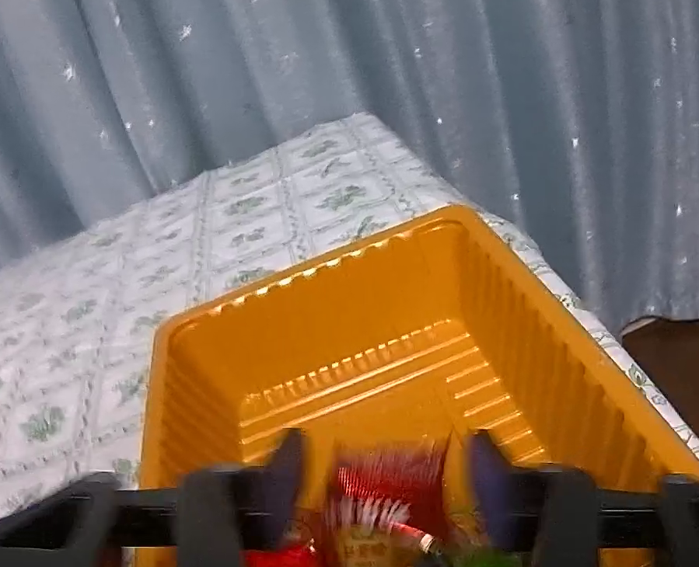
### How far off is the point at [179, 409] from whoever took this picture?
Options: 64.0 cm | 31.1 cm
31.1 cm

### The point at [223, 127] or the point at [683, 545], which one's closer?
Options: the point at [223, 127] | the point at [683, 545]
the point at [683, 545]

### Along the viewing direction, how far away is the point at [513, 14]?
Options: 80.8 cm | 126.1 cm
80.8 cm

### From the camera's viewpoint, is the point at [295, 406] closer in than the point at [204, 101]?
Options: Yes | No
Yes

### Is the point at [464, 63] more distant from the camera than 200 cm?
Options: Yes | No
No

